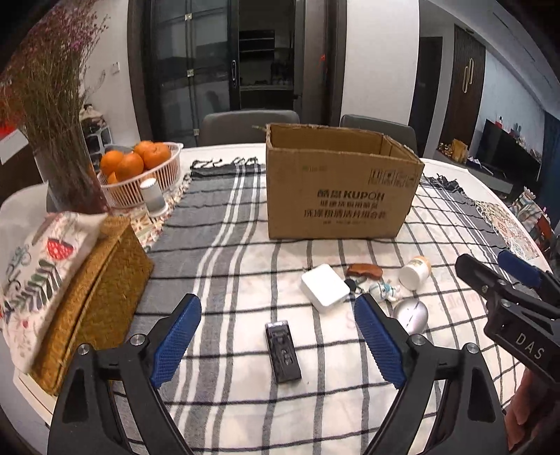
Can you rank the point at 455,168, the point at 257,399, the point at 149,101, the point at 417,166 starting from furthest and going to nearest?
the point at 149,101
the point at 455,168
the point at 417,166
the point at 257,399

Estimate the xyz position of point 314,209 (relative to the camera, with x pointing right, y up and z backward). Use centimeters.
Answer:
(5.3, 4.1, -30.1)

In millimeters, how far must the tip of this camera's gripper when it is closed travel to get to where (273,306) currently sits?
141

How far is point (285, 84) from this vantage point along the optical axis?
2.762m

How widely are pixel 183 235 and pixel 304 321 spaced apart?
0.250m

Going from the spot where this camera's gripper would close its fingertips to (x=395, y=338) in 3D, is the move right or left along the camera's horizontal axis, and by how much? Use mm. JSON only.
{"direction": "right", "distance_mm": 46}

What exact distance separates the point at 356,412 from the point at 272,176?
29.6cm

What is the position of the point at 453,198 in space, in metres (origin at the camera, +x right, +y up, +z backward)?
(0.531, 0.119, -0.483)

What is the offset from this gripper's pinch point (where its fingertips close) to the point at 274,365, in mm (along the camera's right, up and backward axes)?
(-3, -95, -61)

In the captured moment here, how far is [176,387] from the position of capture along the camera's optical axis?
177mm

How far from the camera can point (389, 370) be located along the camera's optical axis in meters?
0.063

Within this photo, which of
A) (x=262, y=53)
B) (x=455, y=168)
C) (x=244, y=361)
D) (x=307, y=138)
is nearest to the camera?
(x=244, y=361)

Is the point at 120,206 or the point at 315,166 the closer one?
the point at 315,166

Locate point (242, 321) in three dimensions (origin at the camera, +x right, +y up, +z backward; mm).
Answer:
(-42, -102, -246)

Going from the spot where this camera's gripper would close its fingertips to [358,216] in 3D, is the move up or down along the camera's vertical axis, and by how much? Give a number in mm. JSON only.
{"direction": "up", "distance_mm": 68}

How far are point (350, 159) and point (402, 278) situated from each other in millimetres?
187

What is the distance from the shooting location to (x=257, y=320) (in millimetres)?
248

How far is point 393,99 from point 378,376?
1739 millimetres

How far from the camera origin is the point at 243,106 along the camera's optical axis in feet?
9.482

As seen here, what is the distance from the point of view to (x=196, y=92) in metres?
1.262

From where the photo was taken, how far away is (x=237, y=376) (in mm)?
196

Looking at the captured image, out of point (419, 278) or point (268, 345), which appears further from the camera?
point (419, 278)

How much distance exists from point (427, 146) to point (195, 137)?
2961 millimetres

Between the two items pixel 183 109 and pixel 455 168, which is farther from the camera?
pixel 183 109

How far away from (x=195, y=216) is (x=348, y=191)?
0.279 meters

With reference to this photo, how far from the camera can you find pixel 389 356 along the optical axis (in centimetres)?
6.6

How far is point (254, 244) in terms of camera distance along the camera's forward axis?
34.0 centimetres
